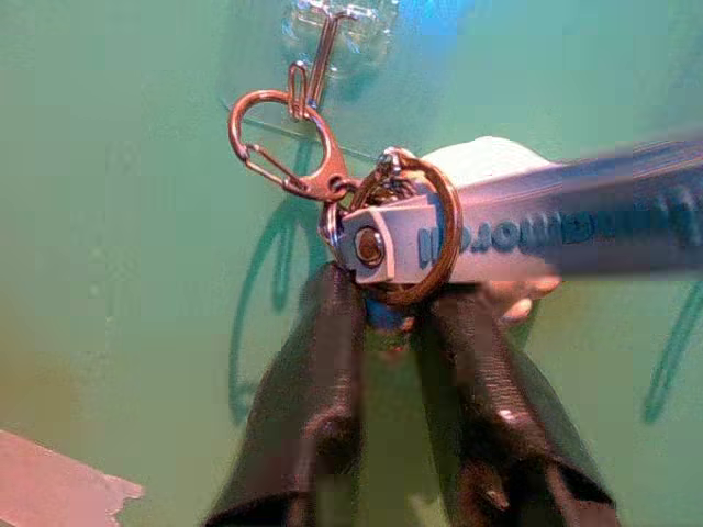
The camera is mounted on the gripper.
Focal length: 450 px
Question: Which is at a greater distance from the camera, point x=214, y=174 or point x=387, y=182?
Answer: point x=214, y=174

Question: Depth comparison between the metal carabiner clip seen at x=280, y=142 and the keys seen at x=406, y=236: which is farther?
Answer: the metal carabiner clip

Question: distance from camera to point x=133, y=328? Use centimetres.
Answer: ~13.2cm

